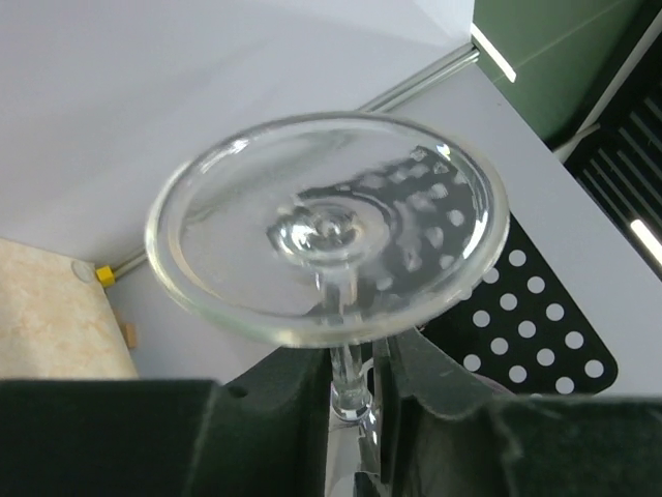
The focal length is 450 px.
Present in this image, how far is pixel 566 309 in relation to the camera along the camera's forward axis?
0.568 m

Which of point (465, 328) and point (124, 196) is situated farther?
point (124, 196)

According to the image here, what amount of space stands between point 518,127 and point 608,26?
1.405 m

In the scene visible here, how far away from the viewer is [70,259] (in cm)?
91.2

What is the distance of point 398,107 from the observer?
96.1 cm

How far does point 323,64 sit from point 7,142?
49.5 centimetres

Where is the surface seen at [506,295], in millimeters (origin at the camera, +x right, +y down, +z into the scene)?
(237, 64, 589)

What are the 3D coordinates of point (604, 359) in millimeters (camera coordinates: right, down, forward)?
(352, 143, 550)

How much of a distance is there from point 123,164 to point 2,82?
0.753 feet

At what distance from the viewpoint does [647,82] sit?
2.058 metres

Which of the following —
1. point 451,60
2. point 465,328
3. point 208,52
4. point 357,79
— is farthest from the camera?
point 451,60

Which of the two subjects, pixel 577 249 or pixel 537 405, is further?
pixel 577 249

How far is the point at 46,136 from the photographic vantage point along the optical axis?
0.650 metres

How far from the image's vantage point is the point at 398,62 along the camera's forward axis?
90.7 cm

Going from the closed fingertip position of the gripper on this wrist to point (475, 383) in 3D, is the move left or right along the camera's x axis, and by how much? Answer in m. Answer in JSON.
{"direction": "right", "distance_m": 0.017}

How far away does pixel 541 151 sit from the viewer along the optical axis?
2.841 ft

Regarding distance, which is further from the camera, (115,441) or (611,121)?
(611,121)

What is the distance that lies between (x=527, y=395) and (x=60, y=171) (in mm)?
820

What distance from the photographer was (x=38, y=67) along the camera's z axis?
56.0 cm

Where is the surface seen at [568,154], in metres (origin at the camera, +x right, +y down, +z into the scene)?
(1.570, -0.619, 2.847)

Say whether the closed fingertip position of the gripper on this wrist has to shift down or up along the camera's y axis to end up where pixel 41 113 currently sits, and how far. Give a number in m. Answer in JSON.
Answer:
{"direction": "up", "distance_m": 0.200}

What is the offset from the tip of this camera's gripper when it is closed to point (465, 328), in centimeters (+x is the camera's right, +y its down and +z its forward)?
(17.4, 8.9, 44.7)

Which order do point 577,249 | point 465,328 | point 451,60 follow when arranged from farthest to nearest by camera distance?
point 451,60, point 577,249, point 465,328

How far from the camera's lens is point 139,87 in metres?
0.656

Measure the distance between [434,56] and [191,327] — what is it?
2.556 feet

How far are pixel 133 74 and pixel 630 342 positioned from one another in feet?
2.942

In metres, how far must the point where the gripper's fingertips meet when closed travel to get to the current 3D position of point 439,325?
0.481
